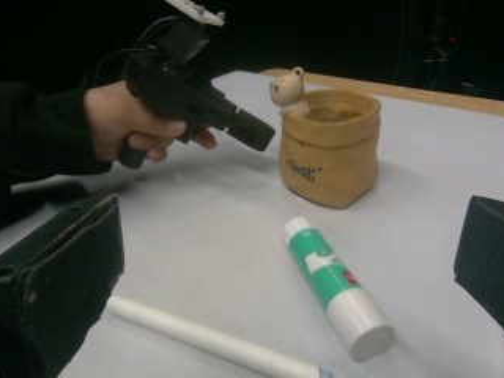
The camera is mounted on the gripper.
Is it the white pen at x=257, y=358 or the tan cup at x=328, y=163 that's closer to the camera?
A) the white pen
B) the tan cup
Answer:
A
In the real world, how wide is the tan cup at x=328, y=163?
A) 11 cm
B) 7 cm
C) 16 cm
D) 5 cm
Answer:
B
